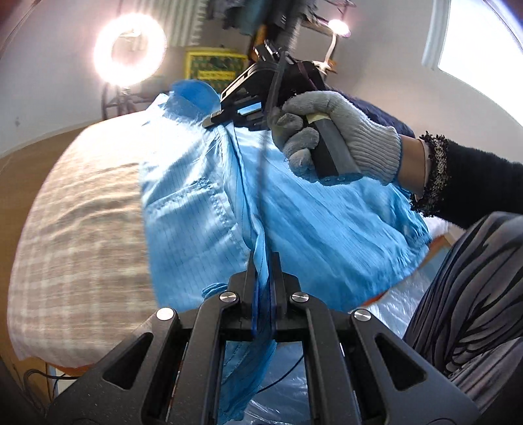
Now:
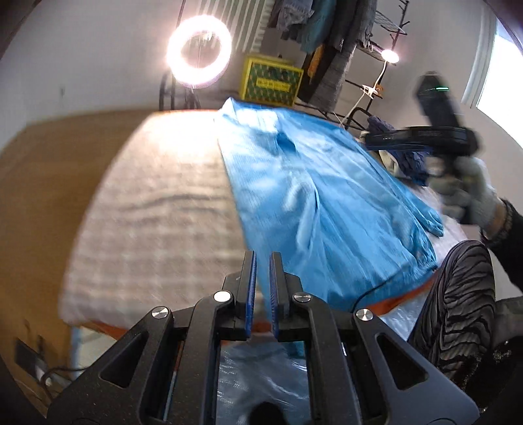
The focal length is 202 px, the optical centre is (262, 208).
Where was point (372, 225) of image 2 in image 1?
[335, 201]
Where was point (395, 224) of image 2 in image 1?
[367, 195]
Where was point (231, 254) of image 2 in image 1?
[136, 268]
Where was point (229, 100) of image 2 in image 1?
[161, 94]
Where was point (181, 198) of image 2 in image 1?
[92, 209]
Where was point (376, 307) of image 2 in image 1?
hidden
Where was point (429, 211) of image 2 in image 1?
hidden
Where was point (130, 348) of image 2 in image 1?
on the gripper
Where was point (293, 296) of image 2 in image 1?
on the gripper
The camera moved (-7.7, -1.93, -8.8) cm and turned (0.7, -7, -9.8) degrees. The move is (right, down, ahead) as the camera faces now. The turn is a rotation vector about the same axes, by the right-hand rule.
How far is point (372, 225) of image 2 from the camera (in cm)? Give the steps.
Same point in image 1: (335, 201)
Lens distortion: too large to triangulate
Depth by eye ≈ 37.1 cm
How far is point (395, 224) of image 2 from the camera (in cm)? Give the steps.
Same point in image 1: (367, 195)
Lens distortion: too large to triangulate
Depth by eye ≈ 38.9 cm
